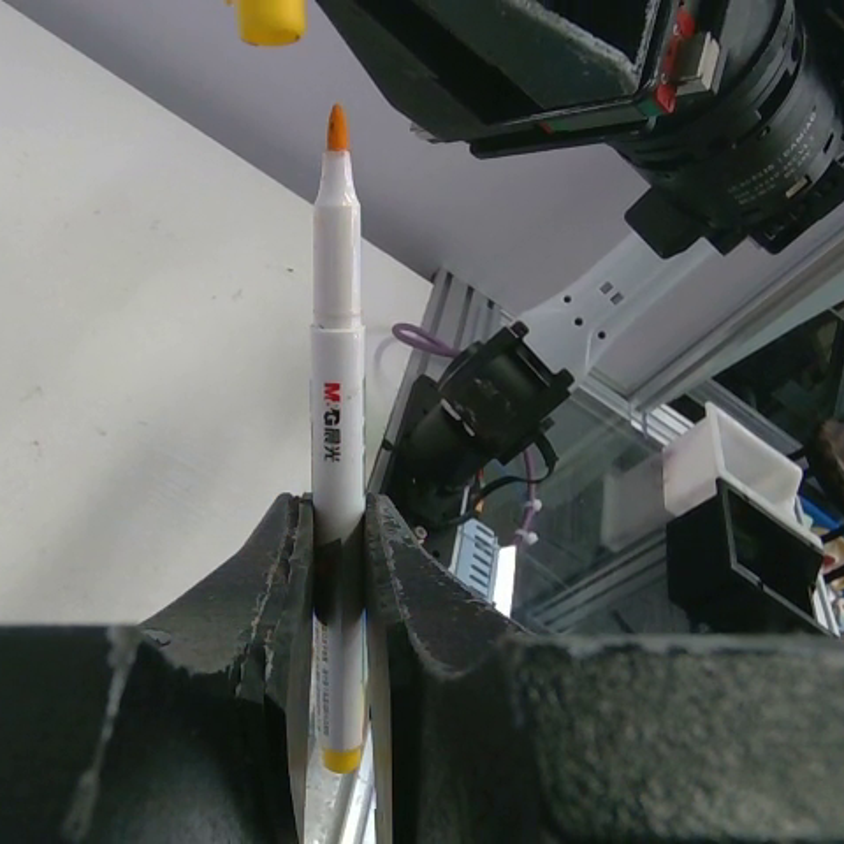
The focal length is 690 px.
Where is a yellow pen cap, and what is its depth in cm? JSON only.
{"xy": [262, 30], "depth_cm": 11.0}
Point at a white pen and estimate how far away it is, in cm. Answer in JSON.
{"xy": [336, 312], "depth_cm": 12.0}
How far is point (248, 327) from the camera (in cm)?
58.2
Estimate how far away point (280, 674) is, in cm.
7.2
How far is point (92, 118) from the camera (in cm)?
64.6
